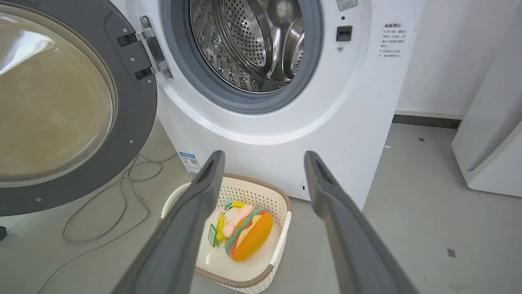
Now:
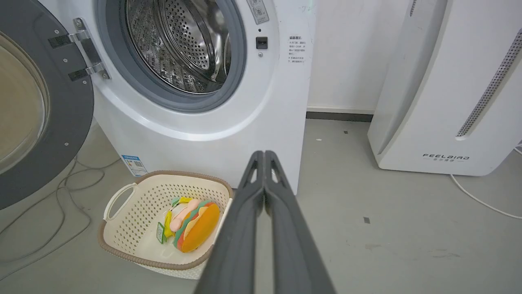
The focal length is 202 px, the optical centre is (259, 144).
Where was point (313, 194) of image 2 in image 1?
[381, 212]
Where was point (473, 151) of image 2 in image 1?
out of view
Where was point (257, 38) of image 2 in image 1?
[339, 28]
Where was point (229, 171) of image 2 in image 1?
[288, 179]
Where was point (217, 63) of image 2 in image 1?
[275, 59]
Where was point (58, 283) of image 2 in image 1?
[117, 271]
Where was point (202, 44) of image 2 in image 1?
[260, 39]
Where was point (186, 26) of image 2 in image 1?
[244, 21]
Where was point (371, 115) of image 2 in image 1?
[457, 120]
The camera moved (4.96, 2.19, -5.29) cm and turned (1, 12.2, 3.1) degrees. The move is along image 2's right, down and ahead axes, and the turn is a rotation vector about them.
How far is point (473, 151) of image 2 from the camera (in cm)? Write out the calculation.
Match in image 1: out of view, so can't triangulate
Depth ≈ 60.8 cm
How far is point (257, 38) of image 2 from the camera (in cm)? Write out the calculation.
Match in image 1: (339, 28)
Lens distortion: small
Corrected for the turn = (339, 28) rotated by (-1, -12.2, -3.1) degrees = (286, 36)
Shift in x = 286 − 257 = 29 px
Pixels from centre = 286 − 259 = 27 px
Depth = (focal length × move right − pixels from centre × move ahead) ÷ shift = (202 × 4.96 − 27 × (-5.29)) ÷ 29 = (1001.92 − (-142.83)) ÷ 29 = 1144.75 ÷ 29 = 39.5 cm
